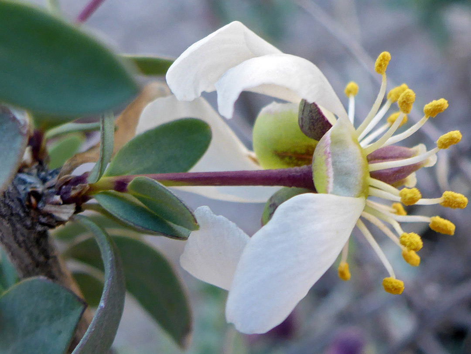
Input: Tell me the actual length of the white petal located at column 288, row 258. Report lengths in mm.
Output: 11
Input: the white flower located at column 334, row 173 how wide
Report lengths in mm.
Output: 19
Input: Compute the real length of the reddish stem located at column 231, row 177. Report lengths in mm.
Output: 15
